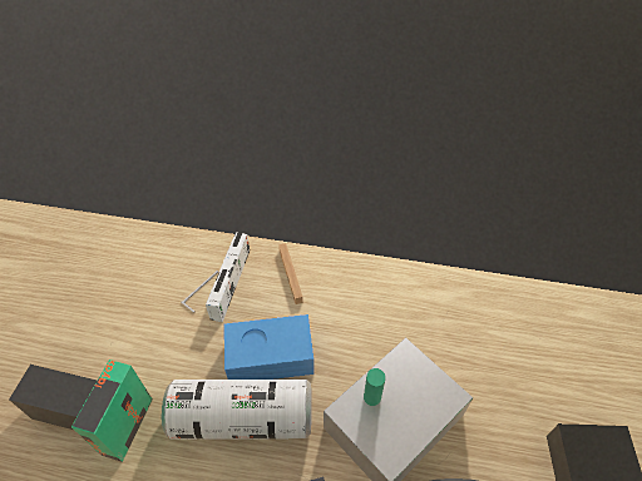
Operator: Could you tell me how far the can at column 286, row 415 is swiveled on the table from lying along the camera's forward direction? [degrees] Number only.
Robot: 90
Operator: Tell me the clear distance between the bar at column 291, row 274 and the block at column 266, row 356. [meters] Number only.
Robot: 0.035
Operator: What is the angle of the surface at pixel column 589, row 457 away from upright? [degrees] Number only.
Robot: 90
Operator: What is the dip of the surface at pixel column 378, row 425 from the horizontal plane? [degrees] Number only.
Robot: 0
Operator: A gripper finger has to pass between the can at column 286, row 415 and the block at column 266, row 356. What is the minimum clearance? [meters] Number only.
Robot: 0.009
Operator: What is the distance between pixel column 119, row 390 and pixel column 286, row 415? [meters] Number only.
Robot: 0.147
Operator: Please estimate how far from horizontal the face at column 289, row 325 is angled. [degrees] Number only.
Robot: 0
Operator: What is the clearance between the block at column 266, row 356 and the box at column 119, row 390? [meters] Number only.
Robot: 0.077
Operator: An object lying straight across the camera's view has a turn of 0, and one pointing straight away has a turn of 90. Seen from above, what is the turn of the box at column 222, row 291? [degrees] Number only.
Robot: 77
